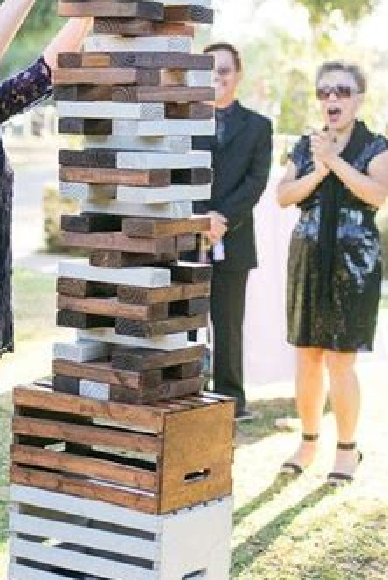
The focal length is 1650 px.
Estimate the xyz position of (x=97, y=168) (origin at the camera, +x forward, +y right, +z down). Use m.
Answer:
(4.83, -0.28, -0.36)

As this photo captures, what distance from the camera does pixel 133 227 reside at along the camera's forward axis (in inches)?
189

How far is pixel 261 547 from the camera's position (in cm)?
665

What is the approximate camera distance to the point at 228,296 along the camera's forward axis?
29.0 feet

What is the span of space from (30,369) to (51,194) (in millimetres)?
6604

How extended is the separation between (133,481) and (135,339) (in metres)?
0.41

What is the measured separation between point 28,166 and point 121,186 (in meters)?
28.3

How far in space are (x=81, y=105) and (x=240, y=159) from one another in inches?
151

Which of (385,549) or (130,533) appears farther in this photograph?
(385,549)

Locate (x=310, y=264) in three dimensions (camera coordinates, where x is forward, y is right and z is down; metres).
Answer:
(7.72, 0.54, -0.12)

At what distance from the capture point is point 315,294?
7.68 meters

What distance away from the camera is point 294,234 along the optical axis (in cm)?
794

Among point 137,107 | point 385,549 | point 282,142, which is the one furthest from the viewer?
point 282,142

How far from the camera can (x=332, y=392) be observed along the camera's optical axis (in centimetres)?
784

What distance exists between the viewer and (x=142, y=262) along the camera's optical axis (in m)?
4.89

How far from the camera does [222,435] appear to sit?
5011 millimetres

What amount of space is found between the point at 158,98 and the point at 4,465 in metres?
3.56

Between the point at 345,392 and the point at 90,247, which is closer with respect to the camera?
the point at 90,247

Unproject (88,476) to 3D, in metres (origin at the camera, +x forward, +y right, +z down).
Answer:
(4.86, -0.31, 0.55)

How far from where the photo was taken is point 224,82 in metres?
8.46

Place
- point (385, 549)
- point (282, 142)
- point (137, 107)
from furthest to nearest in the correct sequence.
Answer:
point (282, 142) → point (385, 549) → point (137, 107)

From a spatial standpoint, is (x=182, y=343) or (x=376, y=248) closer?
(x=182, y=343)

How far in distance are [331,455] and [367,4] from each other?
27.4ft
